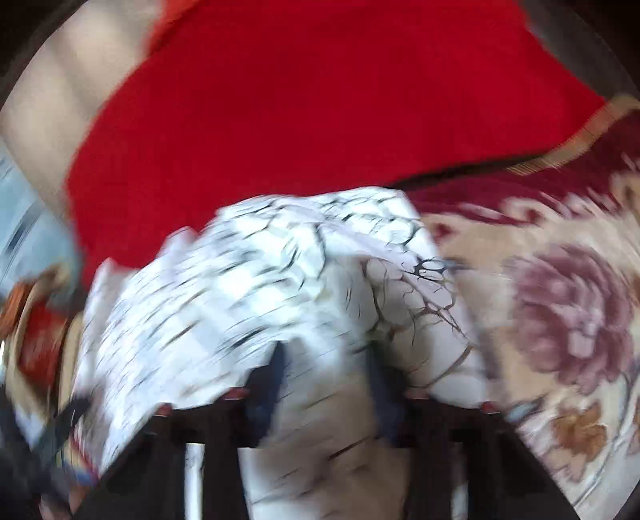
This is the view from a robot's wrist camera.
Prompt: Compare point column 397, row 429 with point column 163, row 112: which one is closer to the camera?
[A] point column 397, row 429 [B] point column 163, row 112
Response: A

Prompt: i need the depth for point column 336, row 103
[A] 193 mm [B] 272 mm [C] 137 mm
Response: B

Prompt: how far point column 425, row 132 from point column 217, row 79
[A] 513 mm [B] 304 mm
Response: B

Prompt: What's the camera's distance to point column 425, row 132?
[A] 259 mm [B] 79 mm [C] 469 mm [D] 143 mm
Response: A

